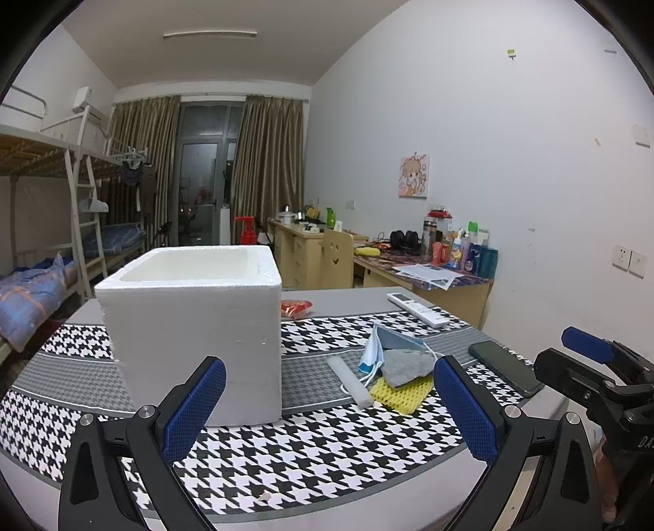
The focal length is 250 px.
Depth comparison of the white foam box at (x=192, y=326) and the grey cloth at (x=408, y=365): the farther is the grey cloth.
distance from pixel (x=483, y=215) to the grey cloth at (x=408, y=365) is roughly 114.7 centimeters
The distance of the white foam stick at (x=351, y=379) from the white foam box at (x=192, y=326) is about 21.4 centimeters.
The nearer to the camera, of pixel (x=161, y=360) and the white foam stick at (x=351, y=379), is pixel (x=161, y=360).
Between pixel (x=354, y=180) and pixel (x=193, y=273), the one more in the foreground is pixel (x=193, y=273).
The camera sees pixel (x=282, y=184) at a depth of 370.4 centimeters.
The distance from pixel (x=193, y=273) to pixel (x=161, y=360) is 16.2 centimeters.
